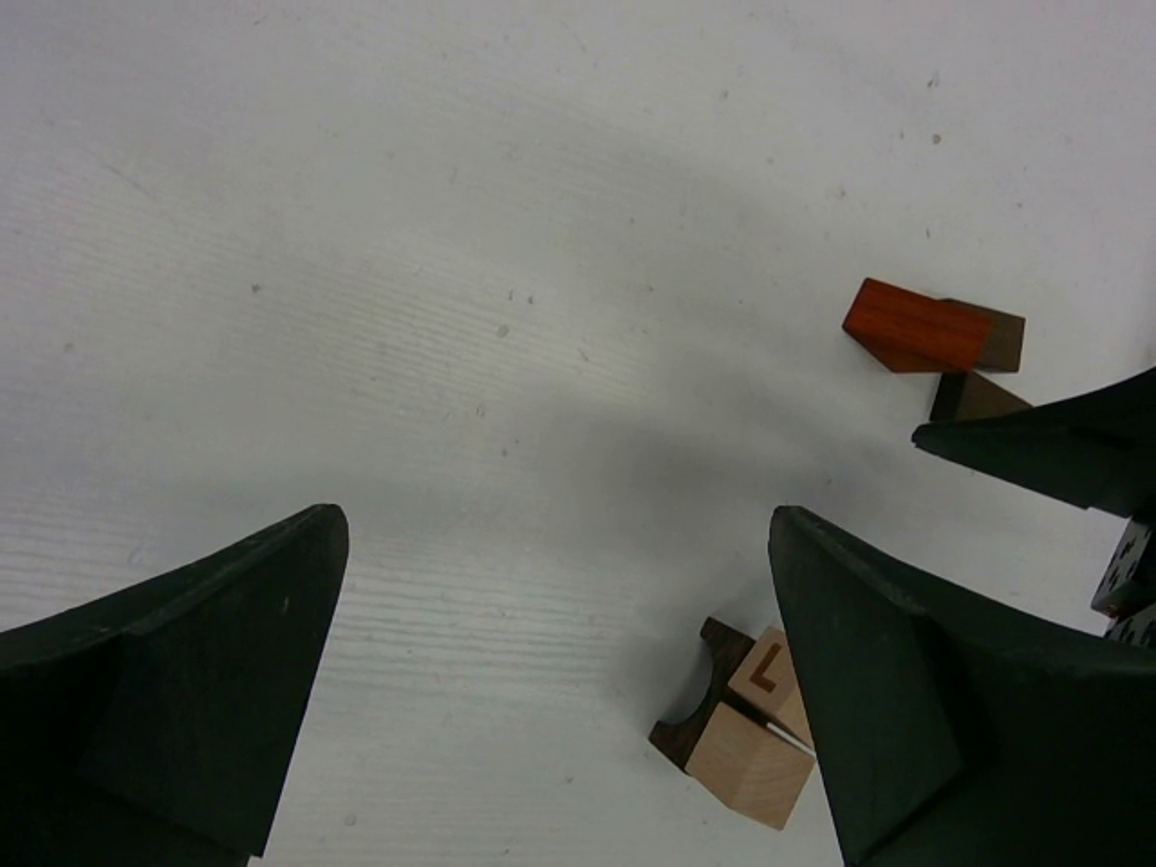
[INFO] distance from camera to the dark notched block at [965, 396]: 35.2 cm
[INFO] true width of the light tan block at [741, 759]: 4.1 cm
